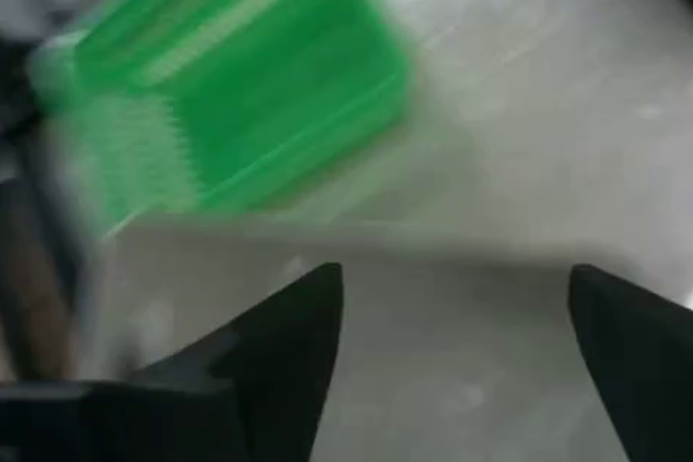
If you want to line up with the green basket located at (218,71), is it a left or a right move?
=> left
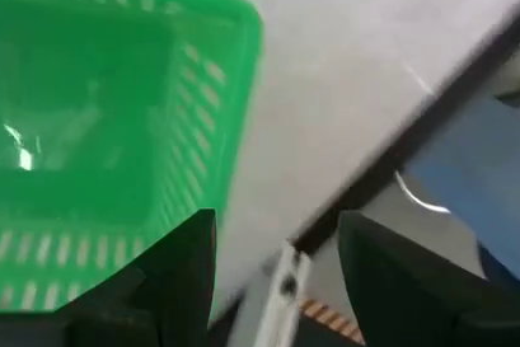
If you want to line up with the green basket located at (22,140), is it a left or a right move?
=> left
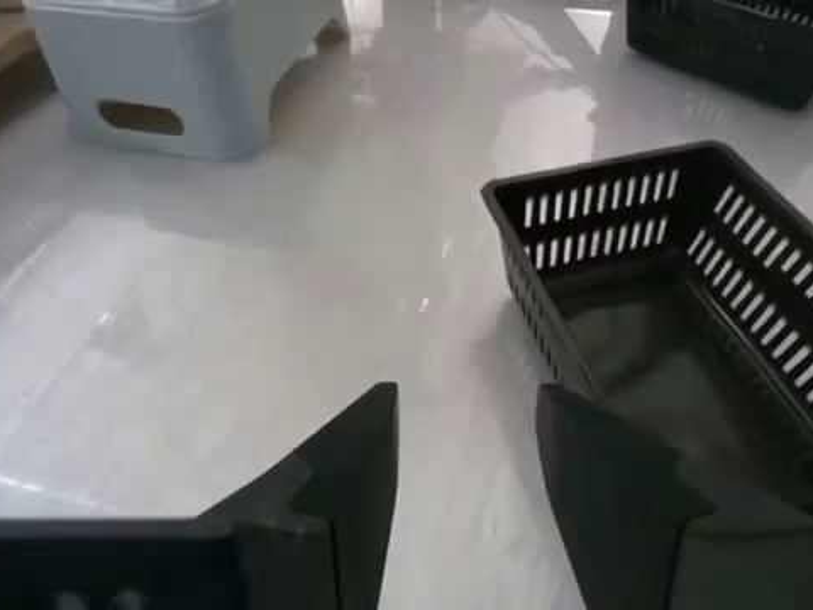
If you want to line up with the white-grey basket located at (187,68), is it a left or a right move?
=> left
